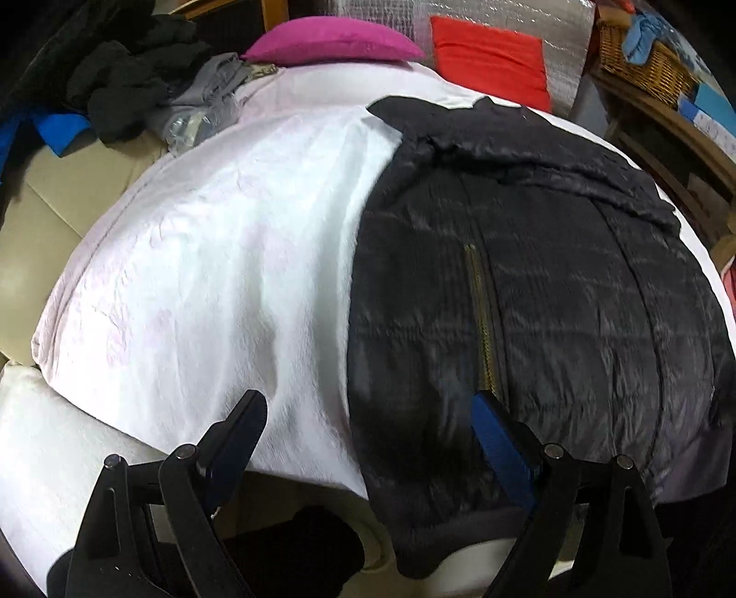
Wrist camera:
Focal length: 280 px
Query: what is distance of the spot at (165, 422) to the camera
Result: 147 mm
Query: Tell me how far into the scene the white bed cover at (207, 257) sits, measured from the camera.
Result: 213 mm
